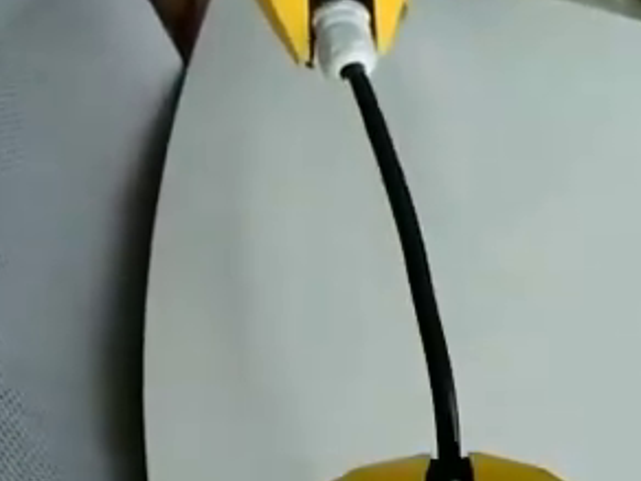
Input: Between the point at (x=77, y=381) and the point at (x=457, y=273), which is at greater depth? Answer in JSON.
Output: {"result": "point at (x=457, y=273)"}
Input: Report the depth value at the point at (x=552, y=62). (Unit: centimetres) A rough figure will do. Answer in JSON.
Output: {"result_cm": 45}
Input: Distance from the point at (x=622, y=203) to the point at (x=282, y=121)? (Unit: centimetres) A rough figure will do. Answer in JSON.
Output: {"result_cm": 29}
